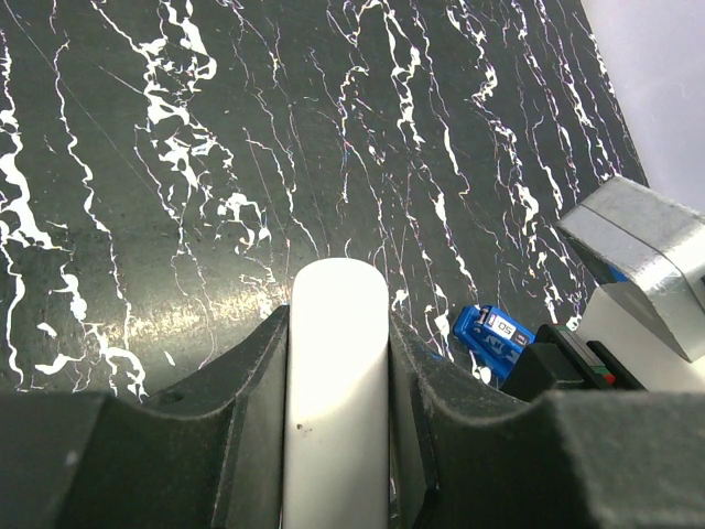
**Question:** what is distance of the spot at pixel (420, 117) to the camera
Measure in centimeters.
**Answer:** around 42.0 centimeters

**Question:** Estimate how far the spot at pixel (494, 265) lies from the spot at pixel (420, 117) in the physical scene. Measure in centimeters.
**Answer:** around 16.1 centimeters

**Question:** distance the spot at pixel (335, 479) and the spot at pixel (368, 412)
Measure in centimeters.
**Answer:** around 1.8 centimeters

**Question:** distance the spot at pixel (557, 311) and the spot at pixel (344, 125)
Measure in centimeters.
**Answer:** around 29.0 centimeters

